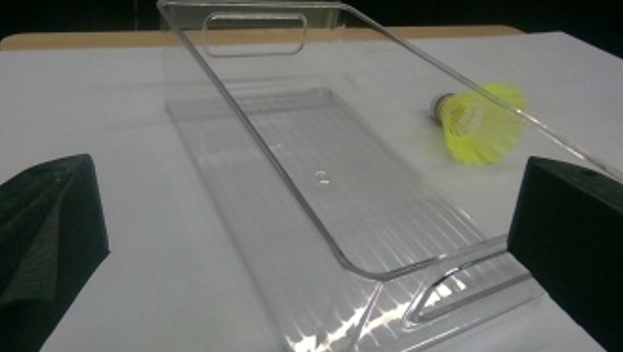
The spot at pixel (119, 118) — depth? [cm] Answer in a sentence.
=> In camera coordinates, the spot at pixel (119, 118) has a depth of 29.9 cm.
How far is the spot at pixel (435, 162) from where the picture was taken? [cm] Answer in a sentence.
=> The estimated depth of the spot at pixel (435, 162) from the camera is 32.8 cm.
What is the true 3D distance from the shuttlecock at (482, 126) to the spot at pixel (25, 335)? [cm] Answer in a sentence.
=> As the crow flies, the shuttlecock at (482, 126) to the spot at pixel (25, 335) is 24.8 cm.
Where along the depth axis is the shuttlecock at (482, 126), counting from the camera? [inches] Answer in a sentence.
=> From where the picture was taken, the shuttlecock at (482, 126) is about 10.0 in away.
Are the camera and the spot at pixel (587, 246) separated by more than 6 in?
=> No.
